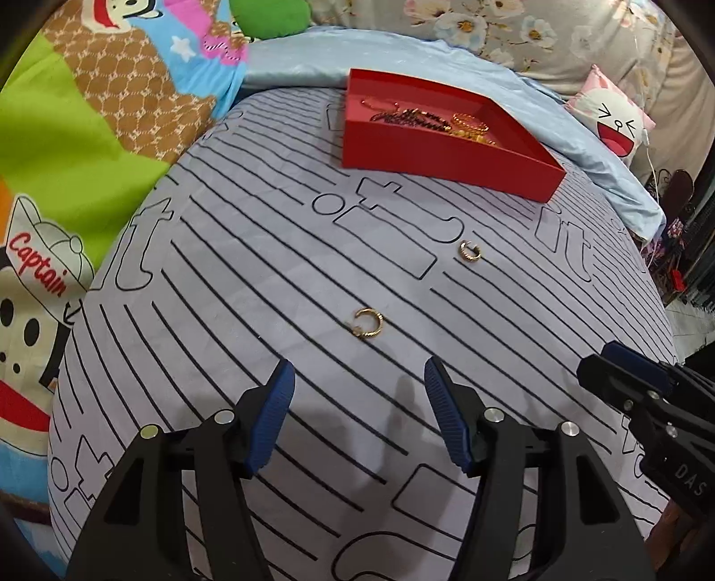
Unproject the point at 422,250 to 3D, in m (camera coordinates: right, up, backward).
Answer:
(0.046, 0.028, -0.191)

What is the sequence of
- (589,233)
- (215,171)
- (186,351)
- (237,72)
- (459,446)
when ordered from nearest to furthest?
(459,446), (186,351), (215,171), (589,233), (237,72)

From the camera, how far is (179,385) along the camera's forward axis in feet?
0.40

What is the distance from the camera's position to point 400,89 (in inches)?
13.69

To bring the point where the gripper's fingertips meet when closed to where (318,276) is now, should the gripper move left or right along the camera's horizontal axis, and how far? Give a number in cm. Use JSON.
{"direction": "left", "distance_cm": 2.4}

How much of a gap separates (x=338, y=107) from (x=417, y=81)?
14.3 cm

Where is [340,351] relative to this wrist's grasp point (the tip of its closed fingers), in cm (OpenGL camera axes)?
(-0.9, 0.1, -1.6)

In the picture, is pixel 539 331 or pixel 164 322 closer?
pixel 164 322

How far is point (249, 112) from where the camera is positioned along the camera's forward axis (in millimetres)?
298

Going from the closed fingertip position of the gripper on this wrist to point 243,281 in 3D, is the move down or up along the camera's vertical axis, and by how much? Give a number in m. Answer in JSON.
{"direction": "up", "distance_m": 0.040}

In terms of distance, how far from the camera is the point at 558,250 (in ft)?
0.71

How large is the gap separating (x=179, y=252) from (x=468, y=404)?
0.20 m

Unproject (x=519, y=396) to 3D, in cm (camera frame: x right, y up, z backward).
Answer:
(10.0, -6.6, -14.0)

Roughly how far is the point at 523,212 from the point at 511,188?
0.03 metres

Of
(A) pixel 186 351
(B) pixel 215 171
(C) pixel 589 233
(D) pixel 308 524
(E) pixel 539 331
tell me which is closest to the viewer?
(D) pixel 308 524

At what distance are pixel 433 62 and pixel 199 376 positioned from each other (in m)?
0.82

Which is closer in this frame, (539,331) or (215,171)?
(539,331)

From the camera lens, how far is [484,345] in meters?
0.16

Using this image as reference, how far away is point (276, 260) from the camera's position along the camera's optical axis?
0.566 ft

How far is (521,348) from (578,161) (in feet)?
1.74

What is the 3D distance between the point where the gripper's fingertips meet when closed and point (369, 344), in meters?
0.02

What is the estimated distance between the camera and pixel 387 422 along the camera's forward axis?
12.8cm

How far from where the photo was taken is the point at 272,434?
0.274ft

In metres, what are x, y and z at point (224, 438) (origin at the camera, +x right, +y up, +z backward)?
(-0.039, -0.043, -0.065)

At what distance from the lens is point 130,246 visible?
162 millimetres

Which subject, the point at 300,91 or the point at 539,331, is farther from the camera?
the point at 300,91

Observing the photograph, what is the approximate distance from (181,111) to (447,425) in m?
0.44
